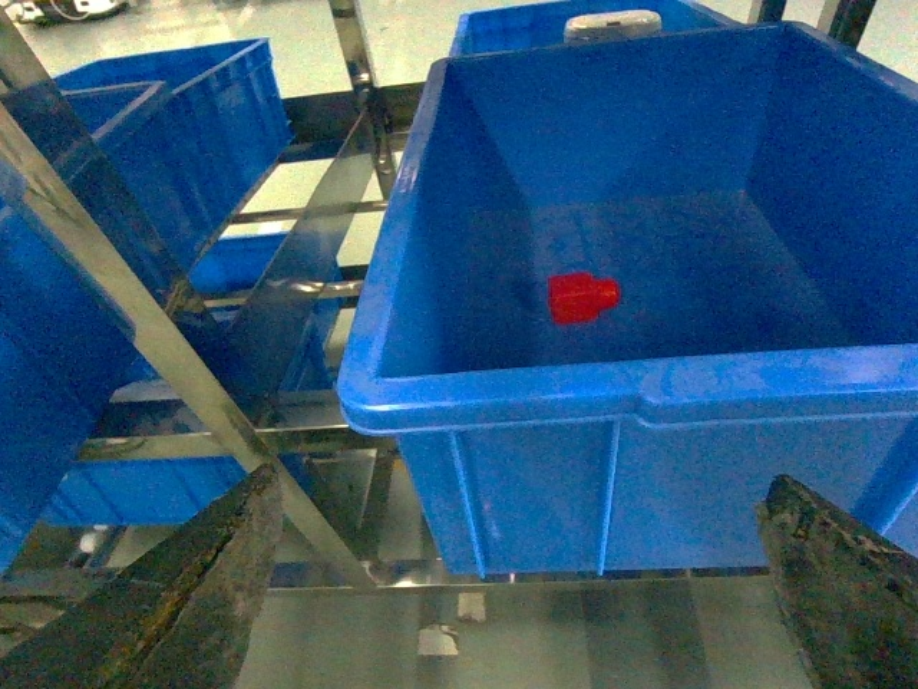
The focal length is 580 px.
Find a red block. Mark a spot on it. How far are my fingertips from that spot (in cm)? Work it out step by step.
Where the fingertips would meet: at (520, 484), depth ≈ 10.1 cm
Red block: at (581, 294), depth ≈ 50.3 cm
Ahead = object depth - fingertip depth = 50.3 - 10.1 = 40.2 cm
Right of the fingertips ≈ 8.9 cm
Down from the fingertips ≈ -7.5 cm
Distance = sqrt(ahead^2 + right^2 + down^2) = sqrt(40.2^2 + 8.9^2 + (-7.5)^2) = 41.9 cm
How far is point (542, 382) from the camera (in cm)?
21.8
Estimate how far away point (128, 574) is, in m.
0.072
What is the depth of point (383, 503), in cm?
84.3
